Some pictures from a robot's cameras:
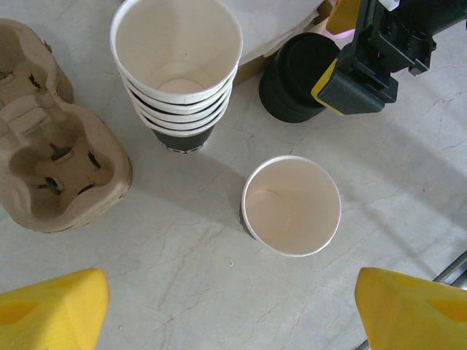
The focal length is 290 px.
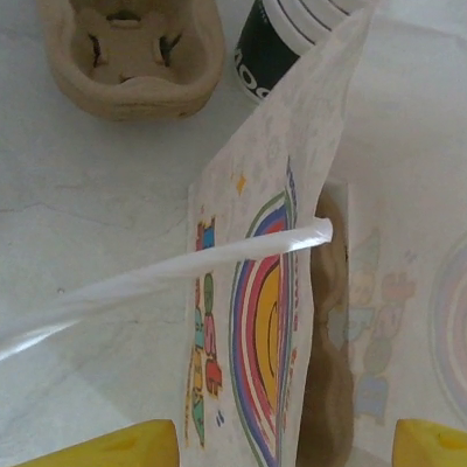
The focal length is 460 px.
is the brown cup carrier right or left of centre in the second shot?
left

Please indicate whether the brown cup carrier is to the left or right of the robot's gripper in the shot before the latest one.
left

